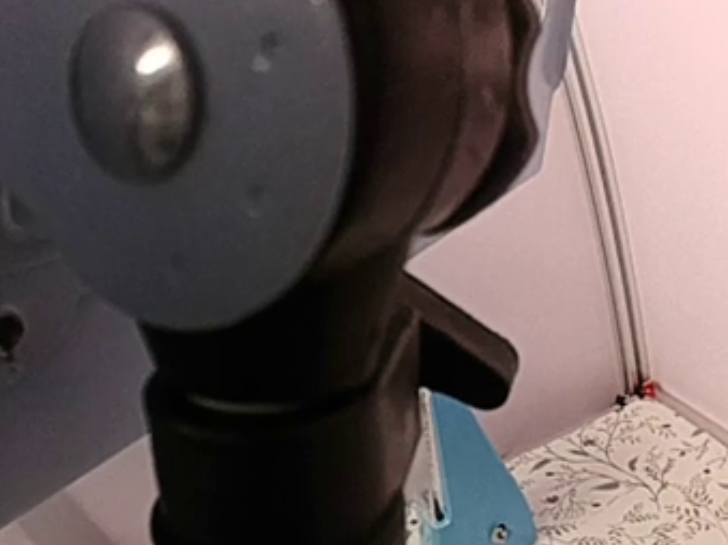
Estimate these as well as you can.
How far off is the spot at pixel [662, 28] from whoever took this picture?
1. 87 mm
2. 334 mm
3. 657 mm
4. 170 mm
3
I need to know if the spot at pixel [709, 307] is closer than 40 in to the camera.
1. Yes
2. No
1
